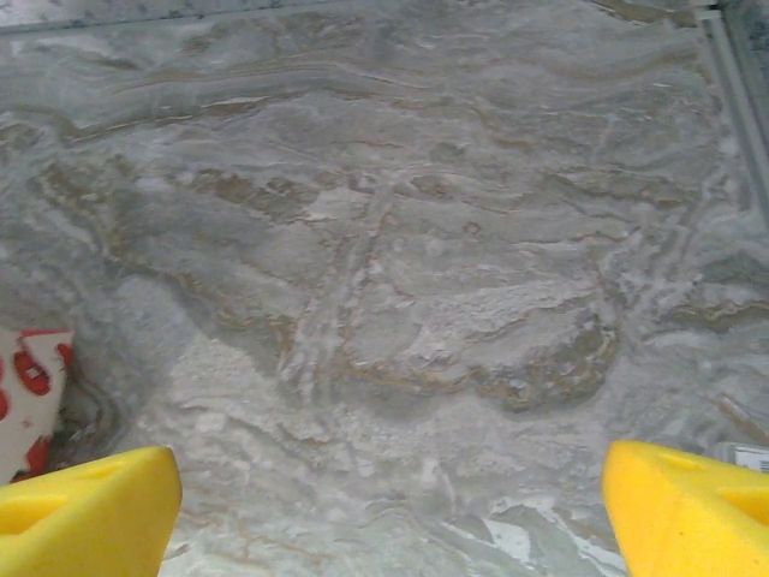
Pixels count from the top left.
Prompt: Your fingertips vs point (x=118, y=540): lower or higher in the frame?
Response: The fingertips are higher in the frame.

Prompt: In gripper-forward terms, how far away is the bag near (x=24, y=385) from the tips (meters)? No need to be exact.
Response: 0.18 m.

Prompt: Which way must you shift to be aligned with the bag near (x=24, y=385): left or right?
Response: Left, judging by the image.

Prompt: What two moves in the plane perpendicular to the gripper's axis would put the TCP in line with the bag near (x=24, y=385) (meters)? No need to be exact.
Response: It's 0.24 m to the left and 0.12 m down in the gripper's frame.

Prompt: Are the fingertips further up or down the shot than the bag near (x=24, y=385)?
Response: In the shot, the fingertips appear further down.

